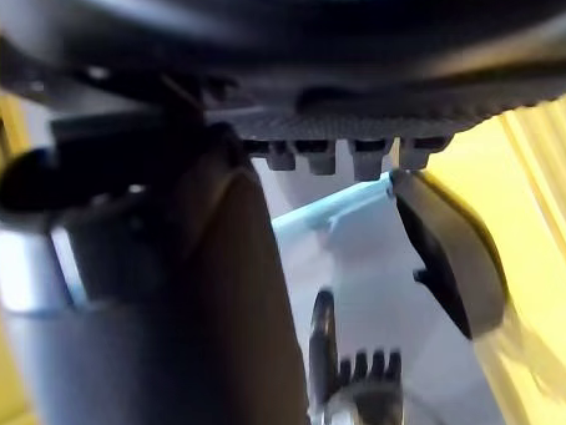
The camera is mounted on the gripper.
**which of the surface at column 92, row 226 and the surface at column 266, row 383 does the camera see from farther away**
It would be the surface at column 266, row 383.

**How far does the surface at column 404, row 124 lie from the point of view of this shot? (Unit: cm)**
I'd estimate 7.2 cm.

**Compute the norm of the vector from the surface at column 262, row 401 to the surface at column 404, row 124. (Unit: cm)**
My estimate is 6.0 cm.

